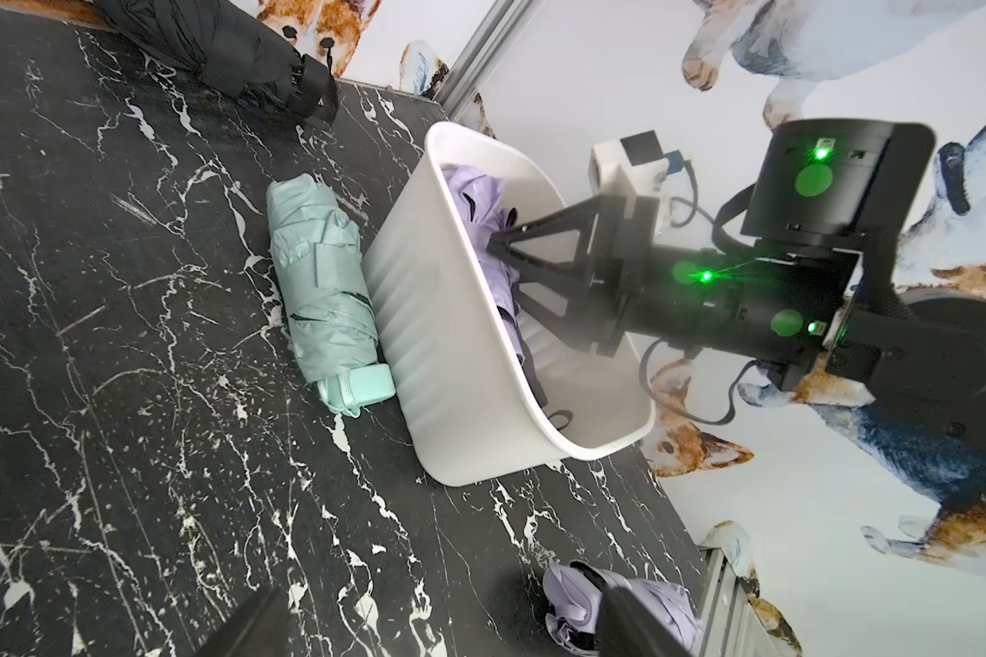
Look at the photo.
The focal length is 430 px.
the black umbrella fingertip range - 39.9 cm
